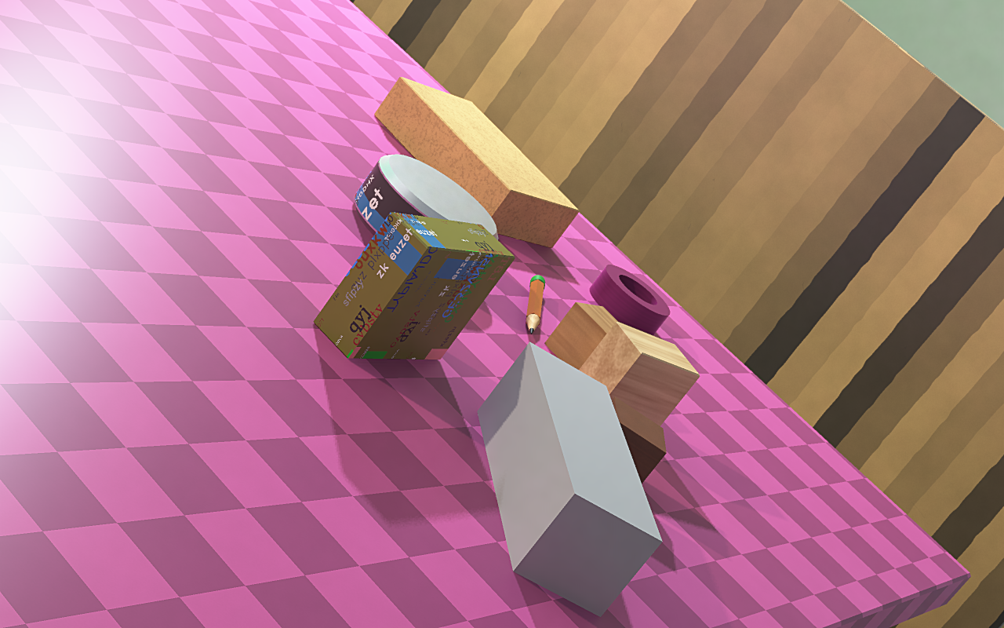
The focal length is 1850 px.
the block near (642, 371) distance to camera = 103.7 centimeters
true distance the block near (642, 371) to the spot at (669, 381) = 2.4 centimeters
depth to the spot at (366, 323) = 89.0 centimeters
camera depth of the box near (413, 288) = 89.3 centimeters
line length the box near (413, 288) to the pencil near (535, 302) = 23.6 centimeters
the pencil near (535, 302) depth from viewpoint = 112.0 centimeters
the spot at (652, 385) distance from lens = 104.8 centimeters
